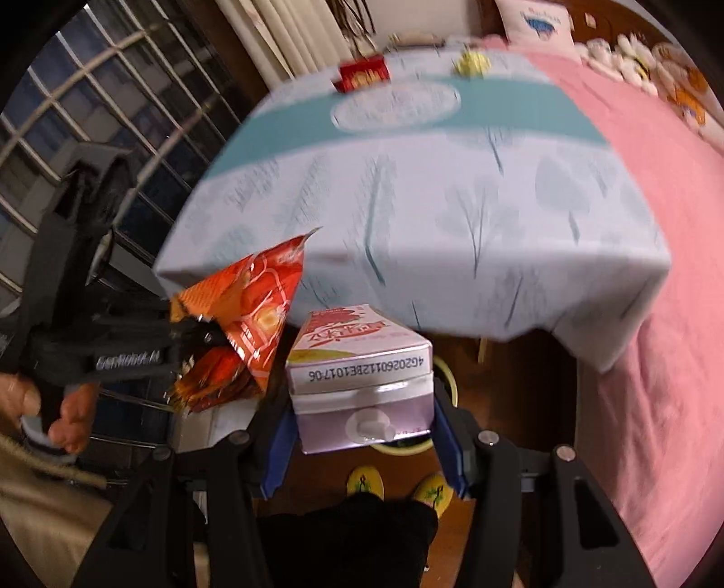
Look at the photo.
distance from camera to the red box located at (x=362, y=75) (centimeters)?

36.3 centimeters

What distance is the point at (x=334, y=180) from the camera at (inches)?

11.0 inches

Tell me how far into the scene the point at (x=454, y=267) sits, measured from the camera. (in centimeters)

22.2 centimeters

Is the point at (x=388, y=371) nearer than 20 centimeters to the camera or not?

yes

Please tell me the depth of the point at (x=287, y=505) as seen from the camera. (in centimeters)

74.7 centimeters

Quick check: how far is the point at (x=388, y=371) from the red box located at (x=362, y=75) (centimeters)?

52.0 centimeters

